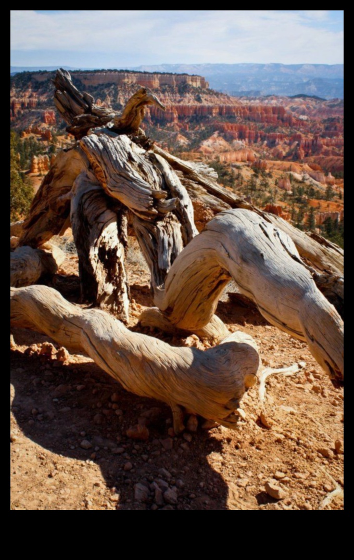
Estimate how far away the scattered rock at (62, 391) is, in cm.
331.6
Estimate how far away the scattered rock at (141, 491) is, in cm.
247.5
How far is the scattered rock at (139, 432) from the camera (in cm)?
290.6
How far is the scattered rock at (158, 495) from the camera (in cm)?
245.9
